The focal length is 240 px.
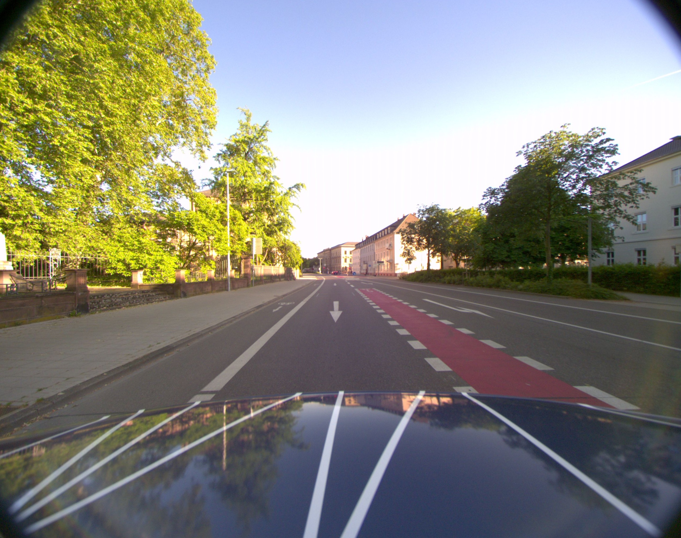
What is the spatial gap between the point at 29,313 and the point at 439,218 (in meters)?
32.1

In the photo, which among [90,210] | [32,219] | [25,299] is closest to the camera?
[25,299]

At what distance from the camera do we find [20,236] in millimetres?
15192

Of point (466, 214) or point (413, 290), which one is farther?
point (466, 214)

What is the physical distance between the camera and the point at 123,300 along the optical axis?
32.8 feet

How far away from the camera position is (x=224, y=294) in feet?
51.7

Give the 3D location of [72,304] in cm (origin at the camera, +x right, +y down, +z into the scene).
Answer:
(-831, 102, 739)

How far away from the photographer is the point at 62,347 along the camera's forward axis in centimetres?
507

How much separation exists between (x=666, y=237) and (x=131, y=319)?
146 ft

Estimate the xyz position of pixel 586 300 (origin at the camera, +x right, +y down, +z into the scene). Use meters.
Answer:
(12.88, 1.51, 12.60)

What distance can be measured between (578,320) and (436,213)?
963 inches

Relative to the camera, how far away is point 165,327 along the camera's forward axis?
6.89 metres

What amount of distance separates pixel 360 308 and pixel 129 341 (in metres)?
7.42

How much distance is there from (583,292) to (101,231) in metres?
44.5

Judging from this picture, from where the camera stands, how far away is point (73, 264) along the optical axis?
25644 mm

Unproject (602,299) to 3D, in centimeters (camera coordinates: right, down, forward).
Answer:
(1346, 142, 1236)

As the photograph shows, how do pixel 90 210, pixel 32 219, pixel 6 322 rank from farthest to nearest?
pixel 90 210 > pixel 32 219 > pixel 6 322

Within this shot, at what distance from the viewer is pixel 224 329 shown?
6965 millimetres

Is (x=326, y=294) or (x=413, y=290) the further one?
(x=413, y=290)

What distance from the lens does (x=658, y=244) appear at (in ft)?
84.2

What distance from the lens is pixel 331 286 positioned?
24290mm

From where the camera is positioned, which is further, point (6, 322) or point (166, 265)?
point (166, 265)

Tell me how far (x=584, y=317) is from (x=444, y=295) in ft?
22.8
